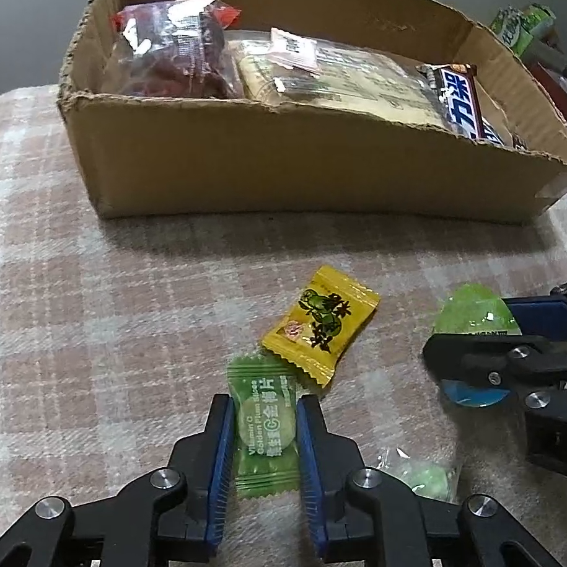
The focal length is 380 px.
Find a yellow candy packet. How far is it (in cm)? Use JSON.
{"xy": [333, 308], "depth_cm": 14.0}
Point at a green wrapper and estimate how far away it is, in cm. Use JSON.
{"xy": [260, 381], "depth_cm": 13.0}
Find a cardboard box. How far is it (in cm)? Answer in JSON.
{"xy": [147, 154], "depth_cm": 11.2}
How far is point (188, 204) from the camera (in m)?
0.145
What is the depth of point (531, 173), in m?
0.138
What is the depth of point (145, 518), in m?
0.064
